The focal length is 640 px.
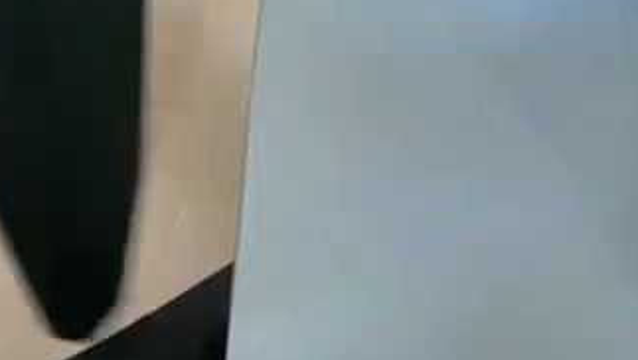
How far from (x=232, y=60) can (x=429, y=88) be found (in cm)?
5.4

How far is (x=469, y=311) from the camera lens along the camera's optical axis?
7.4 centimetres

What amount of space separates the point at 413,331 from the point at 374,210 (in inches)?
0.59

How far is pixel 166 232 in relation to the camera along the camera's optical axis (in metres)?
0.118

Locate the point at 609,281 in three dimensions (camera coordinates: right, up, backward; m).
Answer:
(0.034, -0.012, -0.072)

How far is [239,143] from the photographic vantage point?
4.77 inches

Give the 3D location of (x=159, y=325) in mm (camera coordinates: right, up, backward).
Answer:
(-18, -17, -76)

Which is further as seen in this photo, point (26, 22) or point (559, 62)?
point (559, 62)

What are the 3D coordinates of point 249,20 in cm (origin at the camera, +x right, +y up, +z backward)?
(-1.3, 3.2, -12.8)

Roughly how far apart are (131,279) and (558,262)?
7.5 centimetres

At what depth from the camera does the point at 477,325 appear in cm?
7.4

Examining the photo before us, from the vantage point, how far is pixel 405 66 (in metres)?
0.084

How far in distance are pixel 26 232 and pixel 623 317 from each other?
0.063 meters

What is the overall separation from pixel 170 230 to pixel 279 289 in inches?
1.81

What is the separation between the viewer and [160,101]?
0.407 ft

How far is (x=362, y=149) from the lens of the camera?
0.080m

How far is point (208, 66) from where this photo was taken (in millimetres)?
126

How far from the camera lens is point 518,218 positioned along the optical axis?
0.250 feet

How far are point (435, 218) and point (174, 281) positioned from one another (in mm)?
56

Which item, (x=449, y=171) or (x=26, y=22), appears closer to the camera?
(x=26, y=22)
